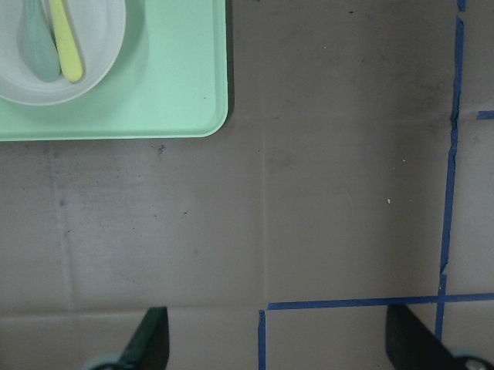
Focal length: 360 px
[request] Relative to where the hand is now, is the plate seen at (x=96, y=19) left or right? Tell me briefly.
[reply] The plate seen at (x=96, y=19)? left.
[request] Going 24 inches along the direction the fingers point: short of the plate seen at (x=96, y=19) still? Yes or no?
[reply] No
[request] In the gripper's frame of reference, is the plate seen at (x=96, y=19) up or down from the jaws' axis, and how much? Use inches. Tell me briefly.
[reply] Around 8.4 inches up, I think.
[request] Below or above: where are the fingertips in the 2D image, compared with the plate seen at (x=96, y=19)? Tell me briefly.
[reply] The fingertips appear below the plate seen at (x=96, y=19) in the 2D image.
